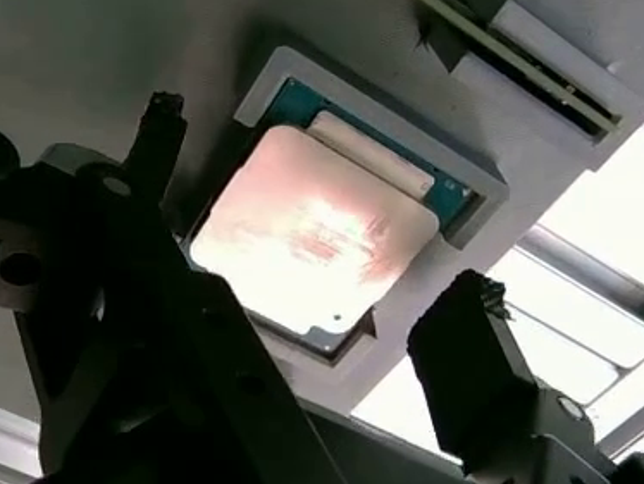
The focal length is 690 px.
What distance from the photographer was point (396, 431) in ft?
0.69

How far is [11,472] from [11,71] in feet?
0.46

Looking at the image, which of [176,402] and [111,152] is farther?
[111,152]

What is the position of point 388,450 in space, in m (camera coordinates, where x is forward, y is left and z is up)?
(0.087, -0.008, -0.026)

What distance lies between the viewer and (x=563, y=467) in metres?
0.10

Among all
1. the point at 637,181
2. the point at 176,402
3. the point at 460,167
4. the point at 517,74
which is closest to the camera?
the point at 176,402

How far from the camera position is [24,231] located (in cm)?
9.4

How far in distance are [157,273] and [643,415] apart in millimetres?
175

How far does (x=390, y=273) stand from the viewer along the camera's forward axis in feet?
0.50

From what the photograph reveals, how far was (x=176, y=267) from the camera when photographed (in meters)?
0.09

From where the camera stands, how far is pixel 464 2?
0.435 feet

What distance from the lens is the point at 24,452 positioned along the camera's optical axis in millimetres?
211

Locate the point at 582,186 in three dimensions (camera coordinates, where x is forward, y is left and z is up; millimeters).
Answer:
(168, -62, 13)

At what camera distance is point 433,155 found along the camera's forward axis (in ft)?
0.47

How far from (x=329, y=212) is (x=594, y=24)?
0.06 meters

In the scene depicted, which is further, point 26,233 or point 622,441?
point 622,441

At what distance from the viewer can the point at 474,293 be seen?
14.6 cm

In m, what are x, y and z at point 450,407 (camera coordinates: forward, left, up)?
(0.133, -0.024, -0.032)

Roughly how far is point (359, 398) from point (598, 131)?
0.10 metres

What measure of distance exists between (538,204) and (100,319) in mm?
105

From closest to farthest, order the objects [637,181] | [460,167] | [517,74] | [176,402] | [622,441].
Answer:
[176,402], [517,74], [460,167], [637,181], [622,441]
